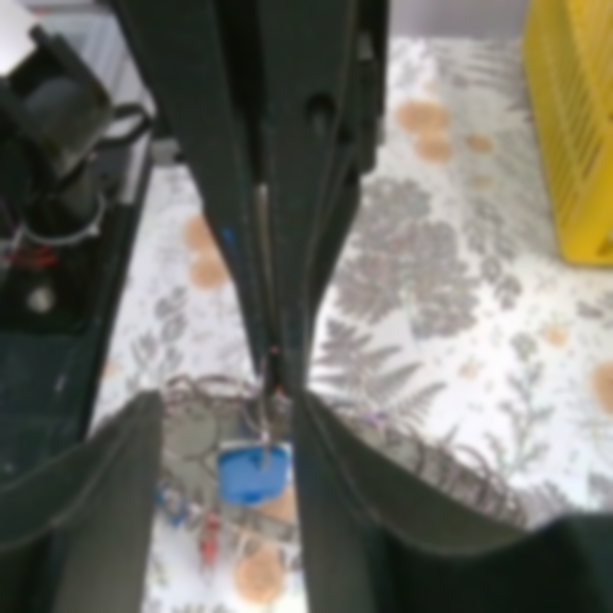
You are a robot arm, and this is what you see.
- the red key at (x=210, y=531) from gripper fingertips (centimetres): 24.0
